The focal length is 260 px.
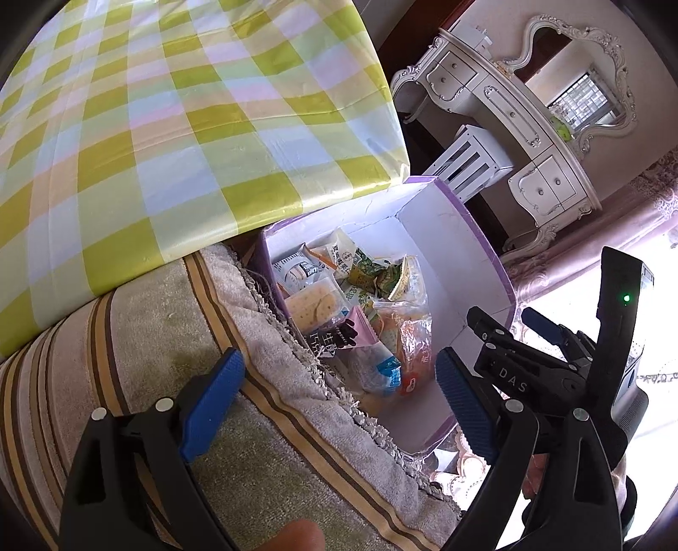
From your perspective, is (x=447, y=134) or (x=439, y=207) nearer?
(x=439, y=207)

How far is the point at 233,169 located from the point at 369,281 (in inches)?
7.88

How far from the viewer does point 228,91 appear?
0.683ft

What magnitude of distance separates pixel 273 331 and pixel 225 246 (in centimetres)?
9.6

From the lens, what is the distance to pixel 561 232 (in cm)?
88.6

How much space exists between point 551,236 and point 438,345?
3.412 ft

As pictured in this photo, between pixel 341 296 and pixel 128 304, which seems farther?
pixel 341 296

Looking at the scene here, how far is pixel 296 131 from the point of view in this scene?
0.224 meters

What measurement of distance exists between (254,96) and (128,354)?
0.269 m

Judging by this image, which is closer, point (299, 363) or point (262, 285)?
point (299, 363)

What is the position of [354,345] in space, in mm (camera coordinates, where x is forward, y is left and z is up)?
(224, -12, -55)

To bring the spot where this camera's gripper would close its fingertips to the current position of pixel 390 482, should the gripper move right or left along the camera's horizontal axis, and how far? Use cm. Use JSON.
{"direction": "right", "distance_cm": 2.2}

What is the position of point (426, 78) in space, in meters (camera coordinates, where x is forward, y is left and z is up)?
(1.003, -0.451, 1.063)

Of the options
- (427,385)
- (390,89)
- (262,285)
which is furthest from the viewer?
(390,89)

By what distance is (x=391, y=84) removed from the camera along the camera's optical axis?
112.6 cm

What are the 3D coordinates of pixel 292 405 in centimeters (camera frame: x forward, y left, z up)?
(10.2, 2.0, -5.3)

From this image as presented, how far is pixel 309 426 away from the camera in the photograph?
0.097 m

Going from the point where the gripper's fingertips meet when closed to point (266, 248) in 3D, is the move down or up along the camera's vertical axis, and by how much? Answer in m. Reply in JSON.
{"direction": "up", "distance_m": 0.060}

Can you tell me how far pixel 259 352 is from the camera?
0.382ft

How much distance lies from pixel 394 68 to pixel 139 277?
5.531 feet

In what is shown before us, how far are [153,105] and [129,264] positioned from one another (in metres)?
0.178

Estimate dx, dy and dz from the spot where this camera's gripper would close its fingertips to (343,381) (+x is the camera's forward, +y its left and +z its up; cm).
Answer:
(12.8, -0.4, -6.8)

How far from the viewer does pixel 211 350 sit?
0.103m

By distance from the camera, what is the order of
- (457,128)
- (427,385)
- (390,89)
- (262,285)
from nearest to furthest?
1. (262,285)
2. (427,385)
3. (390,89)
4. (457,128)

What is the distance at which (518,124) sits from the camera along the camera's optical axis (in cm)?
82.5

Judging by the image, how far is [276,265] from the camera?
28.9cm

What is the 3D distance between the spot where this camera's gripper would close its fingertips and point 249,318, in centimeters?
5.1
